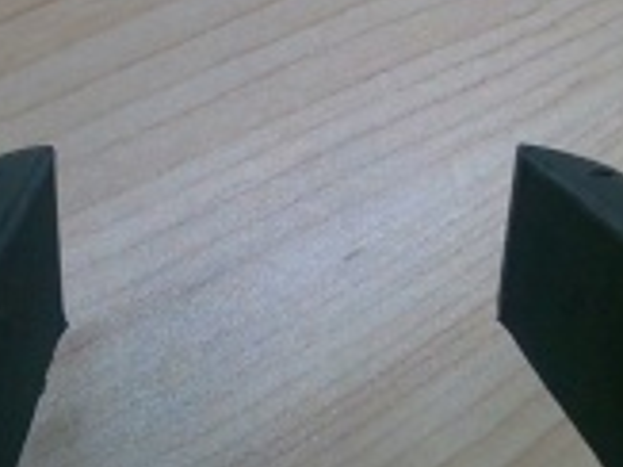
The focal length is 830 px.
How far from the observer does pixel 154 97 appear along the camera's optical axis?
0.153 m

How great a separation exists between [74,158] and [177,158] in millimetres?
19

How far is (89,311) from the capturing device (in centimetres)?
13.6

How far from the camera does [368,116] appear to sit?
16.3 centimetres

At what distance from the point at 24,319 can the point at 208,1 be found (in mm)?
98

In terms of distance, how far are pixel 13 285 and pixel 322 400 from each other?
7.0cm

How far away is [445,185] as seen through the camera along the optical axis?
0.160 metres

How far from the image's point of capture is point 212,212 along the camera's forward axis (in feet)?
0.484

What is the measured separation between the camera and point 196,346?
13.8 cm

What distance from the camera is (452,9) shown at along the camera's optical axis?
0.178 metres

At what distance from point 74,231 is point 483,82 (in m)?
0.087

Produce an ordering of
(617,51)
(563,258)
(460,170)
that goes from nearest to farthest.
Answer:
(563,258)
(460,170)
(617,51)

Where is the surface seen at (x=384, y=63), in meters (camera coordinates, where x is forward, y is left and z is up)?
(0.168, -0.014, 0.034)

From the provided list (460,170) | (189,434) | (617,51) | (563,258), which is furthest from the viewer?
(617,51)

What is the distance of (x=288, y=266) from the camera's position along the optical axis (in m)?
0.147

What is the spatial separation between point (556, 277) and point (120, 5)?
103 millimetres

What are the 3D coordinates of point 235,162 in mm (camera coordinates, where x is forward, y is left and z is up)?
(152, 14, 13)

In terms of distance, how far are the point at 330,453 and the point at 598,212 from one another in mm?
67

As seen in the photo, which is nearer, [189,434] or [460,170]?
[189,434]

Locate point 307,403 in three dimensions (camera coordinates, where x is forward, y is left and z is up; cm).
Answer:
(13.9, 0.1, -2.7)

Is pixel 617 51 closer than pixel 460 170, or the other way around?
pixel 460 170

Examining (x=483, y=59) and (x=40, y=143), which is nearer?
(x=40, y=143)

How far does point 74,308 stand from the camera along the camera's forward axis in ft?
0.444
